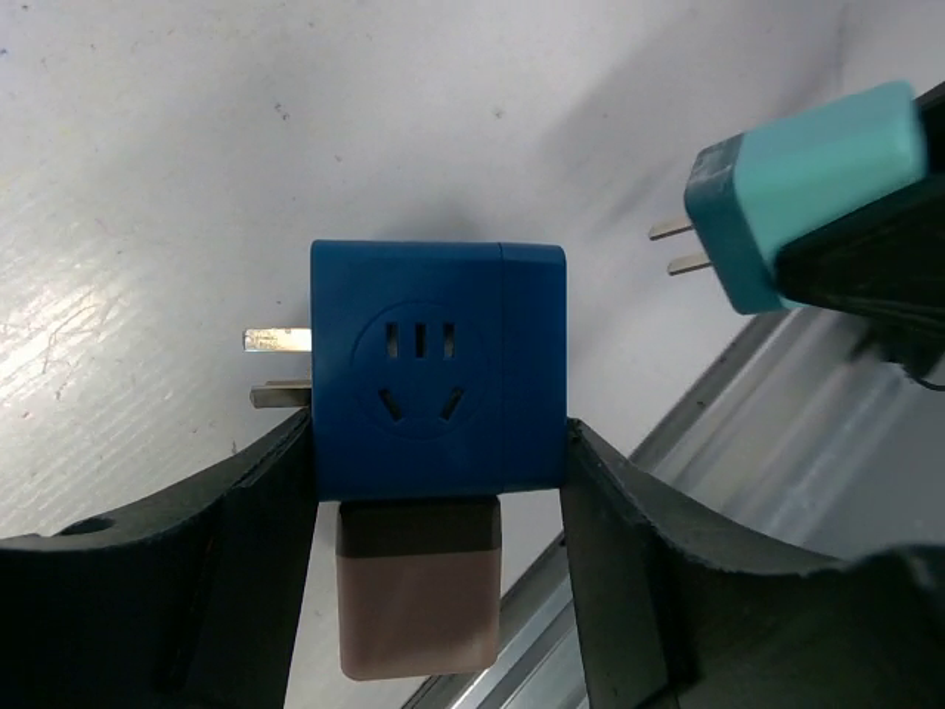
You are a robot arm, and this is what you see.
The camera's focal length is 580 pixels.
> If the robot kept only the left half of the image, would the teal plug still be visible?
no
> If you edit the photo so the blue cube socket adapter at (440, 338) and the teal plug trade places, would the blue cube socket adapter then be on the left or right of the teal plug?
right
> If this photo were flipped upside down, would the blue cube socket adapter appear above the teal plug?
yes
